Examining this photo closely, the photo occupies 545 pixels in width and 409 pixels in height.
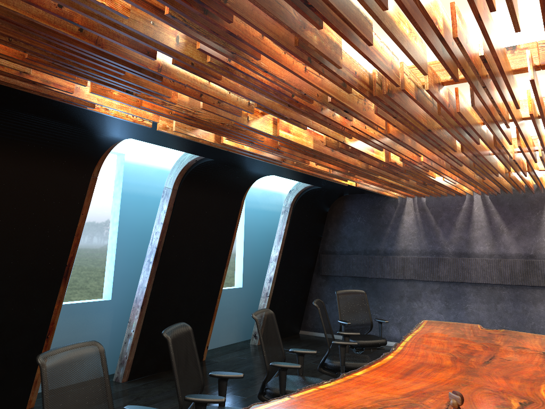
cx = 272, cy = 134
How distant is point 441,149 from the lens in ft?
16.7

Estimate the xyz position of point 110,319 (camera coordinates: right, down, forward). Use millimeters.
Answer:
(-2410, 2764, 6964)

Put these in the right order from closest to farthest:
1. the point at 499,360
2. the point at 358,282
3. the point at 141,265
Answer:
the point at 499,360, the point at 141,265, the point at 358,282

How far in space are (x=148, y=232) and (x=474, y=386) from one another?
216 inches

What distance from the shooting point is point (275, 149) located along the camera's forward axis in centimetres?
524

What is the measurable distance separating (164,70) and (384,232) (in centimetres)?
796

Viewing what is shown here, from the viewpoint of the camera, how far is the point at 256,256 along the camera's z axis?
33.6ft

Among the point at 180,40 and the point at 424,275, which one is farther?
the point at 424,275

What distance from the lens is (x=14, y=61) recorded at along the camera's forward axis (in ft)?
9.29

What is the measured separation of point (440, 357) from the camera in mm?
4673

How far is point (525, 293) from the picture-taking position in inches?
327

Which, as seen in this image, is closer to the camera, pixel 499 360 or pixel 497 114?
pixel 497 114

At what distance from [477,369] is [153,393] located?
13.2ft

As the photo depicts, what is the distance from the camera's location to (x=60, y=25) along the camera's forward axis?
242 cm

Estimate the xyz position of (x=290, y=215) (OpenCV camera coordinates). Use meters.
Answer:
(0.36, 1.64, 9.44)

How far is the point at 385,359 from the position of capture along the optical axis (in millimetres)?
4558

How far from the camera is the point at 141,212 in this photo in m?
7.69

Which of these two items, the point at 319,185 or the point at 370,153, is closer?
the point at 370,153

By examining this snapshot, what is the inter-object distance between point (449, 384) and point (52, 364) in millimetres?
2945

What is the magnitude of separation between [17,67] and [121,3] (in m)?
1.20

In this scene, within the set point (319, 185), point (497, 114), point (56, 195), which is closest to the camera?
point (497, 114)

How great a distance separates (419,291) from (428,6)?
8.30 meters

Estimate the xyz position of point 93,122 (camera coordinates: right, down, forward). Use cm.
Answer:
(-180, -12, 469)
